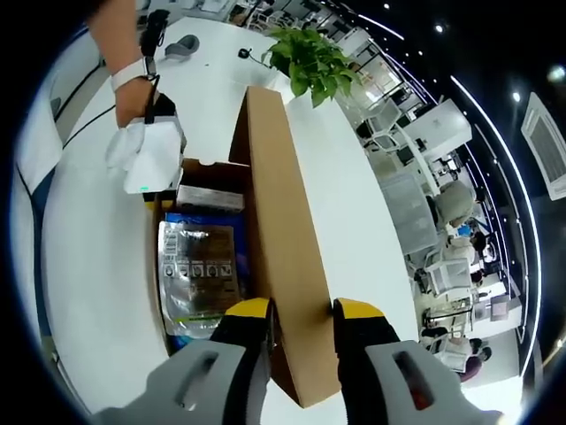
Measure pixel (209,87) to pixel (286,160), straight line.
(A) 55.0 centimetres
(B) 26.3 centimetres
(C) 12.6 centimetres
(A)
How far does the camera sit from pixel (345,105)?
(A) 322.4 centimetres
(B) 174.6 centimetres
(A)
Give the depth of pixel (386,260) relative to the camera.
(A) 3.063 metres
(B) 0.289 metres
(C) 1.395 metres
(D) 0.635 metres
(D)
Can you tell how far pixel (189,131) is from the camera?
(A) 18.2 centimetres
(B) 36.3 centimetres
(B)
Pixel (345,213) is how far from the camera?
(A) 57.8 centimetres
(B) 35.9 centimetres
(A)
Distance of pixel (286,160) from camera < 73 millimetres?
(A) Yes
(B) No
(B)
